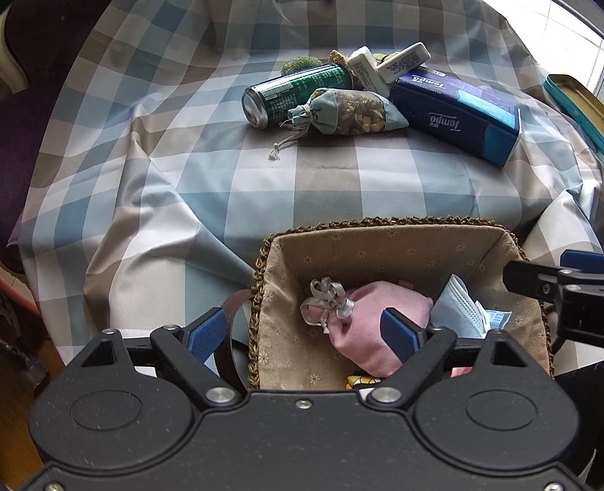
range to the tissue pack at (457, 113) ... 25.9 cm.
more distant: the point at (338, 369) or the sachet at (351, 111) ... The sachet at (351, 111).
nearer to lens (the point at (225, 12) / the green can at (298, 93)) ... The green can at (298, 93).
